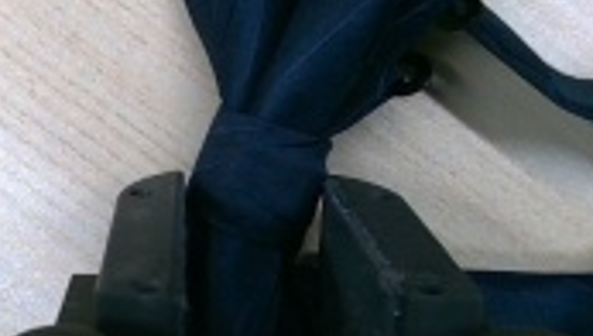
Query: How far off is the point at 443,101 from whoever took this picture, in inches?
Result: about 4.9 in
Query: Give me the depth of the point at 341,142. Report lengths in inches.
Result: about 4.7 in
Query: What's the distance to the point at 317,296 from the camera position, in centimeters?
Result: about 10.0 cm
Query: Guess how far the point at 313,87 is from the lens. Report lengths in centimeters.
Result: about 9.3 cm
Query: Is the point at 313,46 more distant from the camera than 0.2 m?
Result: nope
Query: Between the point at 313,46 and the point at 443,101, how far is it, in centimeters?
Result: about 4.0 cm
